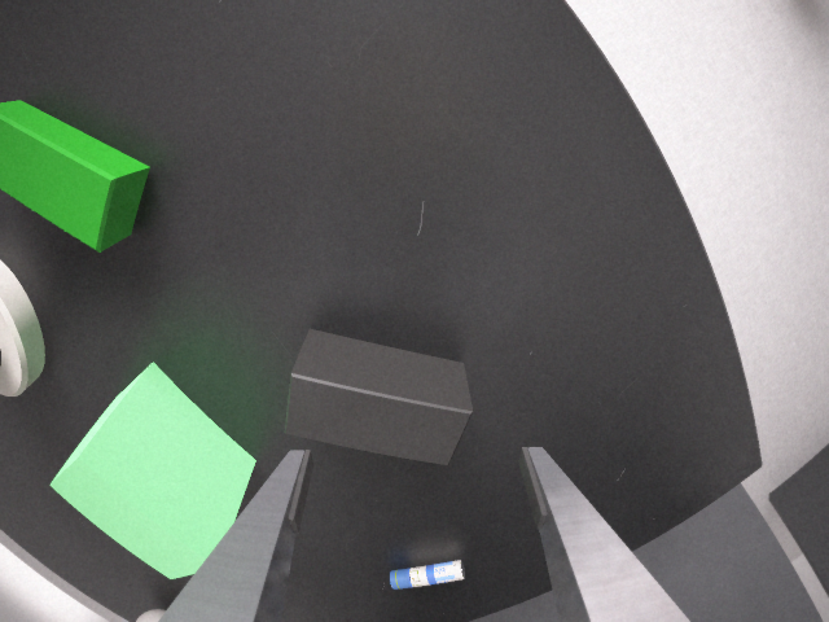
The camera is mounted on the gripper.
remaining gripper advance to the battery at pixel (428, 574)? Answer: 0.040 metres.
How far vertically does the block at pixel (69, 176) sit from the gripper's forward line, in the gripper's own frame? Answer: Up by 0.103 metres.
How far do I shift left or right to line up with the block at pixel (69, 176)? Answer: Left by 0.128 metres.
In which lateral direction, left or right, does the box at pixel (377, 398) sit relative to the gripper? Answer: Left.
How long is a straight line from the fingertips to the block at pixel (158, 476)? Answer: 0.112 metres.
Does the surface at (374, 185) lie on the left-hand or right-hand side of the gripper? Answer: Left.
